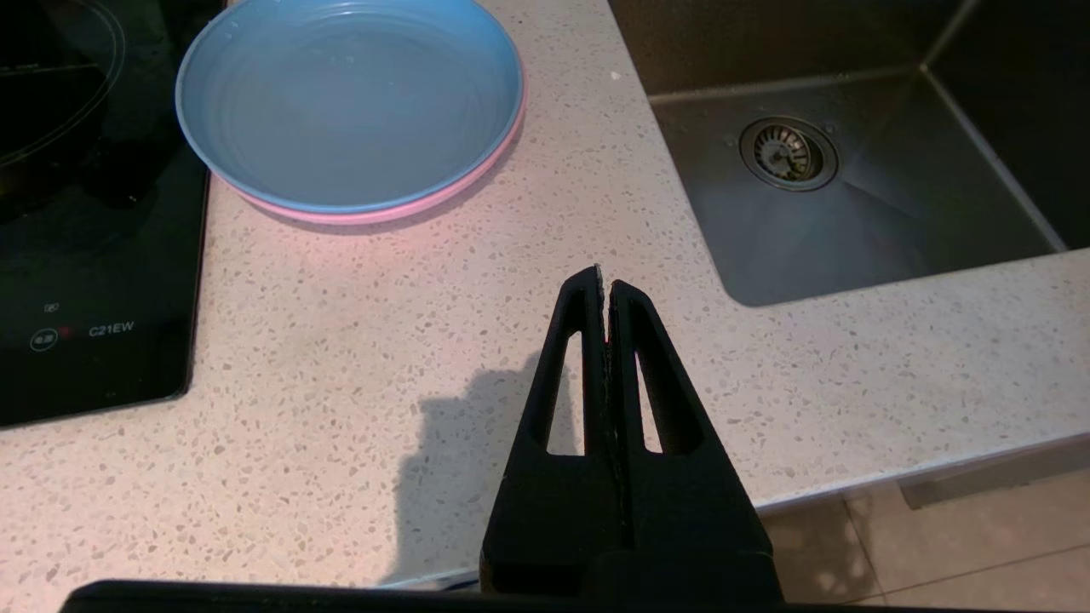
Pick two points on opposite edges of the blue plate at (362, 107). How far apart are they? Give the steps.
Real size ≈ 18.9 cm
Opposite edges: (177, 107), (519, 107)
Size in pixels = 519 − 177 = 342 px
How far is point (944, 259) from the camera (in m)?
0.572
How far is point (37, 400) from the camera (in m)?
0.255
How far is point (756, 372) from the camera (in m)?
0.276
